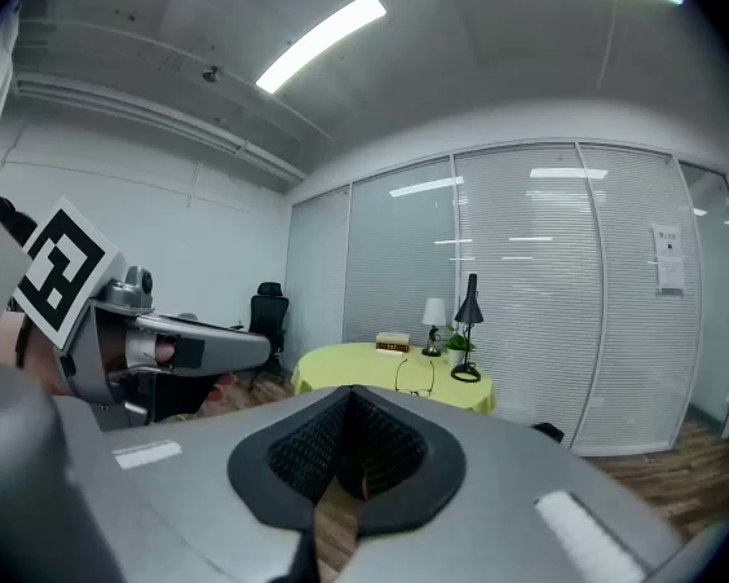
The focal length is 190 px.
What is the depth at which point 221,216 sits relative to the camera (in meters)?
2.015

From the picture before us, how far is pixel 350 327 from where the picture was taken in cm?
199.4

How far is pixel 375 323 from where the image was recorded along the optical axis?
1.841 m

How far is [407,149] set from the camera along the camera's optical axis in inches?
68.15

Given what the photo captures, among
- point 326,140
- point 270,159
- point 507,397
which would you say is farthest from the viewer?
point 326,140

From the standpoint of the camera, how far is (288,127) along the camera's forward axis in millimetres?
2212

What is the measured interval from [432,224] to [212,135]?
2427 mm

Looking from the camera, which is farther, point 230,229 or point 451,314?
point 230,229

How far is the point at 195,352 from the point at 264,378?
102.60 inches

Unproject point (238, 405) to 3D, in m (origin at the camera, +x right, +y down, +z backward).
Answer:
(-1.173, 1.088, -1.486)

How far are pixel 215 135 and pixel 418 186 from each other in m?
2.180

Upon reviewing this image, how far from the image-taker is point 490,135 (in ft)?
4.236

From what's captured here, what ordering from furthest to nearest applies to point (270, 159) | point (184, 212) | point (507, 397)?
point (270, 159)
point (184, 212)
point (507, 397)

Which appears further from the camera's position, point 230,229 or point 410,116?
point 230,229

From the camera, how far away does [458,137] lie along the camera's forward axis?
4.762ft

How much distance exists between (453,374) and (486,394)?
220 mm

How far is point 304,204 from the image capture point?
2570 mm

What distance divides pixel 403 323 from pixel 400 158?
1667mm

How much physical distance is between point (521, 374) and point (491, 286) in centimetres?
68.6

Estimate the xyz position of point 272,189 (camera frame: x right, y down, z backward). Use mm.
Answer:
(-1405, -1568, -2581)

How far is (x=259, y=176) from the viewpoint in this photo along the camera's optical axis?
2.390 m

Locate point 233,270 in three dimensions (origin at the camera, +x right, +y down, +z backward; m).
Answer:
(-1.682, -0.260, -2.189)

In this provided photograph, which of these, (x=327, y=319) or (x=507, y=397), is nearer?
(x=507, y=397)
